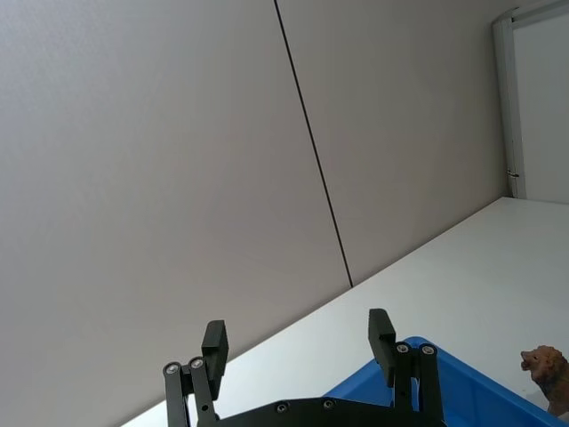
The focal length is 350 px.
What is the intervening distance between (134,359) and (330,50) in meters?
0.511

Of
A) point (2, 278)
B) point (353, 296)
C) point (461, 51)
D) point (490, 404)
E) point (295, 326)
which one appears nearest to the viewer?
point (490, 404)

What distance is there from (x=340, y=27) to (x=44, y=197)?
455mm

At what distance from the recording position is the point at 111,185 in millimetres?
417

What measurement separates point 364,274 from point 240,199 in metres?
0.270

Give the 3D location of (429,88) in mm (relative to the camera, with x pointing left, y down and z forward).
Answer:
(-255, -212, 617)

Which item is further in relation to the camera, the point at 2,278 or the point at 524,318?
the point at 524,318

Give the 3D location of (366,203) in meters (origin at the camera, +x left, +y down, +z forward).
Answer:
(-0.138, -0.008, 0.598)

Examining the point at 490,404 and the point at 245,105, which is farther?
the point at 245,105

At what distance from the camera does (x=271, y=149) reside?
0.505 m

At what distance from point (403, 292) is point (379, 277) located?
0.062 metres

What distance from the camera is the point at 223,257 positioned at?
1.617 ft

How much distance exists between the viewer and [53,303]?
40.0 centimetres

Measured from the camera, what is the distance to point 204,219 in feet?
1.554

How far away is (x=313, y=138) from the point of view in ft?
1.749

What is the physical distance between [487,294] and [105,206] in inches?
20.46

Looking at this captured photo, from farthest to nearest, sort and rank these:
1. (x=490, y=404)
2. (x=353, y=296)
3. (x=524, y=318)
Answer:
1. (x=353, y=296)
2. (x=524, y=318)
3. (x=490, y=404)

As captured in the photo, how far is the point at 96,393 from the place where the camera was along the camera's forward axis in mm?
434

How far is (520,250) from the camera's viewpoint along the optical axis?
562 millimetres

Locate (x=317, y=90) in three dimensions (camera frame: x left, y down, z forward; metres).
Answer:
(-0.048, -0.176, 0.523)

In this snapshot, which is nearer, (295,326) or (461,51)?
(295,326)

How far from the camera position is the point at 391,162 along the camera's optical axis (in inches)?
23.91

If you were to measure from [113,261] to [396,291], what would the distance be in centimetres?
41.2
